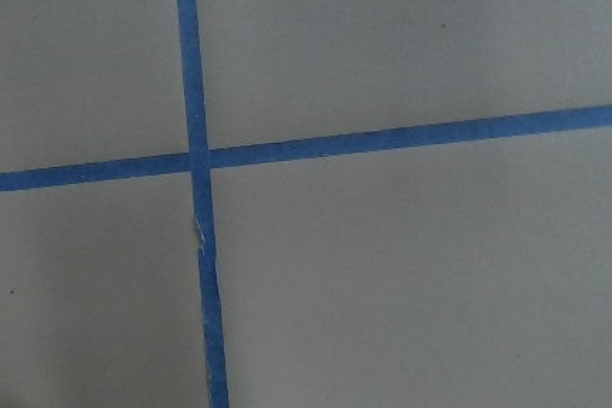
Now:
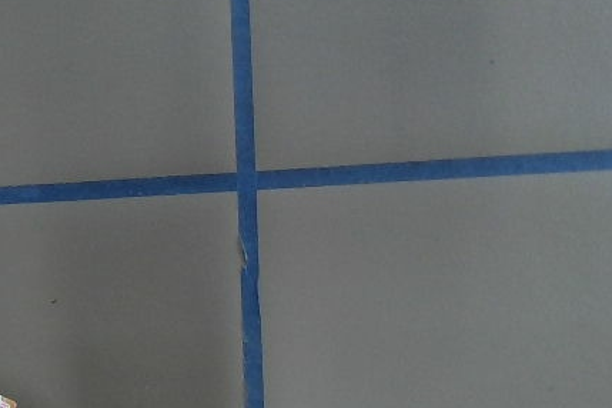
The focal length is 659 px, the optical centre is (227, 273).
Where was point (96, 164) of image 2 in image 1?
[47, 151]
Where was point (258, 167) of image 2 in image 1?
[211, 146]
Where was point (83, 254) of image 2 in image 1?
[39, 243]
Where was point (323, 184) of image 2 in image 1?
[276, 160]
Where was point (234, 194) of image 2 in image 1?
[188, 174]
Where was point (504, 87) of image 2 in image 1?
[456, 51]
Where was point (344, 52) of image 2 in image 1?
[292, 23]
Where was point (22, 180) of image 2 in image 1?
out of view
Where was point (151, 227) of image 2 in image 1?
[106, 212]
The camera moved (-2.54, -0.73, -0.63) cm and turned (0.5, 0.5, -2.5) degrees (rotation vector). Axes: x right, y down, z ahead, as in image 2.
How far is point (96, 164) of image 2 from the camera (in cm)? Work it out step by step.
In image 1: (47, 151)
Lens distortion: small
Corrected for the turn = (47, 151) rotated by (-0.5, -0.5, 2.5) degrees = (46, 149)
Shift in x = 46 − 96 = -50 px
Pixels from centre = 46 − 227 = -181 px
Depth = (focal length × move right − pixels from centre × move ahead) ÷ shift = (659 × (-2.54) − (-181) × (-0.63)) ÷ (-50) = (-1673.86 − 114.03) ÷ (-50) = -1787.89 ÷ (-50) = 35.8 cm
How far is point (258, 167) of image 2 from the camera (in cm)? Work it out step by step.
In image 1: (211, 146)
Lens distortion: small
Corrected for the turn = (211, 146) rotated by (-0.5, -0.5, 2.5) degrees = (211, 151)
Shift in x = 211 − 258 = -47 px
Pixels from centre = 211 − 227 = -16 px
Depth = (focal length × move right − pixels from centre × move ahead) ÷ shift = (659 × (-2.54) − (-16) × (-0.63)) ÷ (-47) = (-1673.86 − 10.08) ÷ (-47) = -1683.94 ÷ (-47) = 35.8 cm
